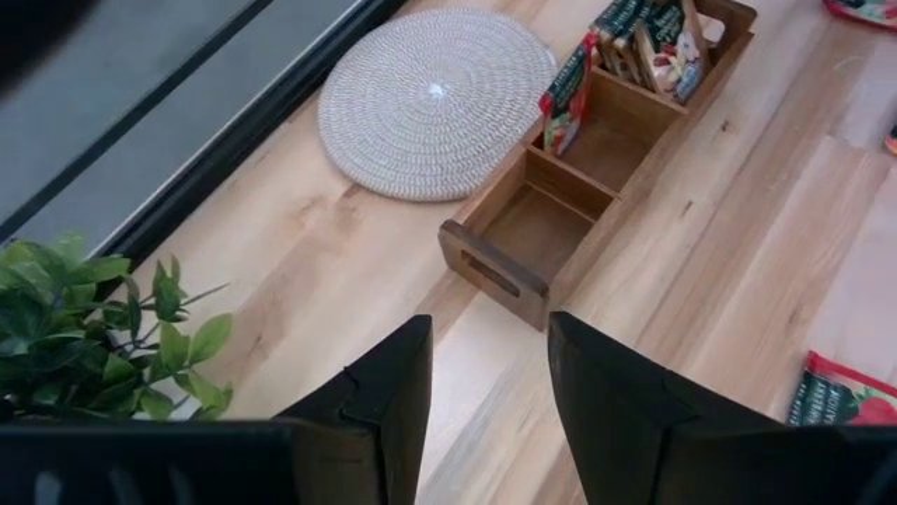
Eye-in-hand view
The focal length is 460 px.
Prompt: Would the red strawberry tea packet at 843,397 appear on the left or right if this photo were shown unmirrored?
Response: right

Prompt: To pan the camera from the red strawberry tea packet at 843,397 toward the plant at 86,366, which way should it turn, right or left?
Response: left

